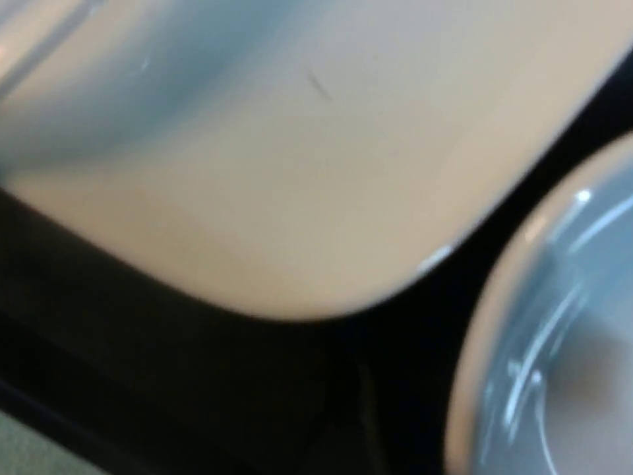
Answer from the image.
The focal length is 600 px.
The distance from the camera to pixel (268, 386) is 0.127 metres.
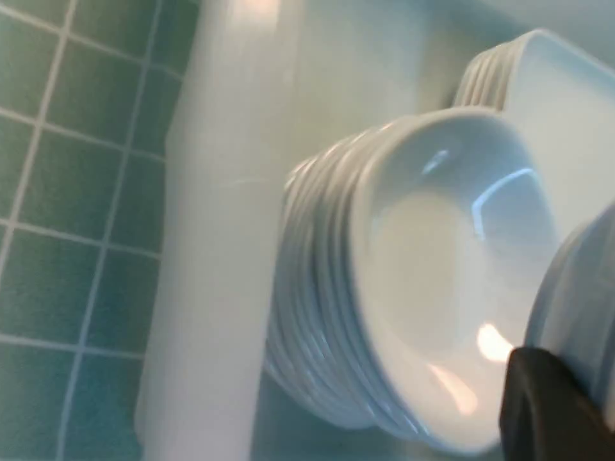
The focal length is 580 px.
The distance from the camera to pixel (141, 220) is 0.272 metres.
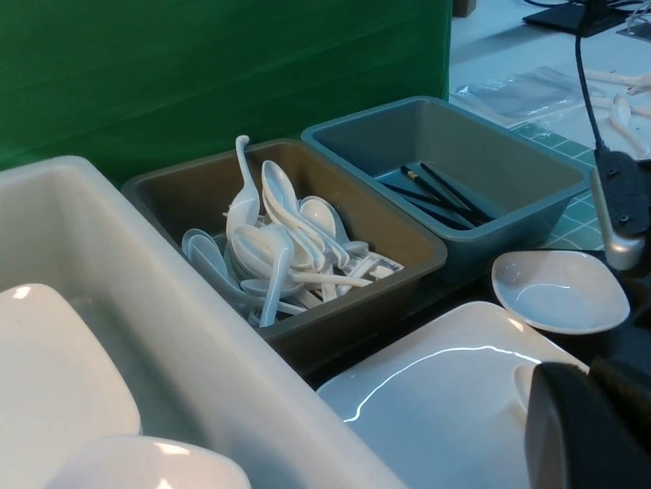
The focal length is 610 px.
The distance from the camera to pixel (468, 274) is 0.645 metres.
